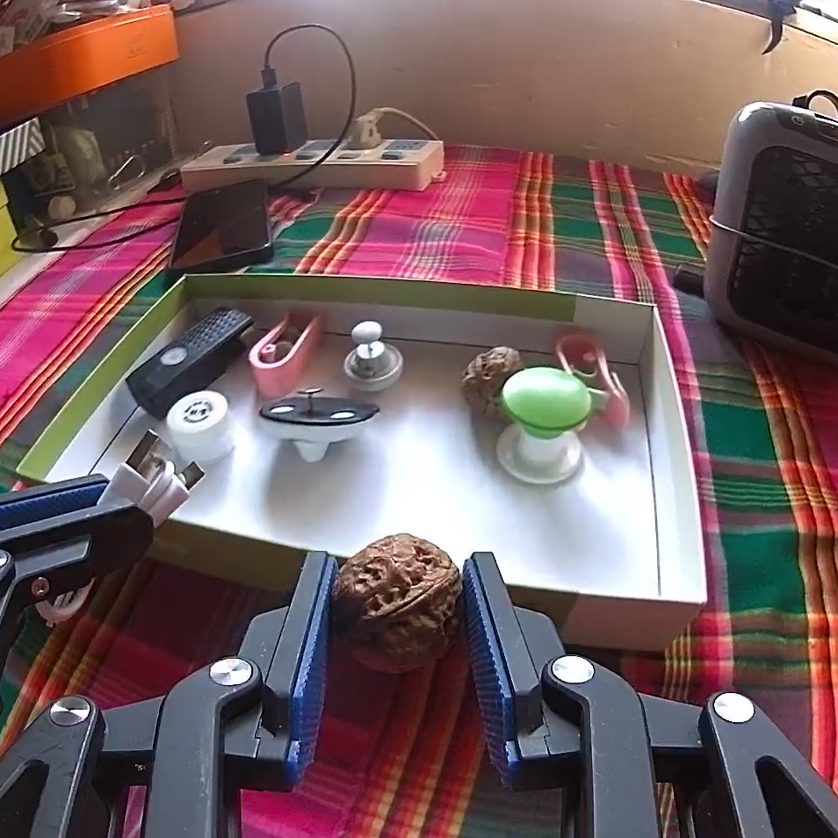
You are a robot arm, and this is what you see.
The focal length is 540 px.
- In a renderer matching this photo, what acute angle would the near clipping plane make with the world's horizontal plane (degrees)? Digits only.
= 45
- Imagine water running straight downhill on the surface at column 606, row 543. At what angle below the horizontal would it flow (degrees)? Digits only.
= 2
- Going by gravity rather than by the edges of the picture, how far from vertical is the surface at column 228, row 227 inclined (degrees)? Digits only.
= 89
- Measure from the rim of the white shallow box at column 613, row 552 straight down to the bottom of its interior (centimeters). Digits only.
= 3.4
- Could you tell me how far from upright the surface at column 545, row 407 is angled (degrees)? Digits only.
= 85
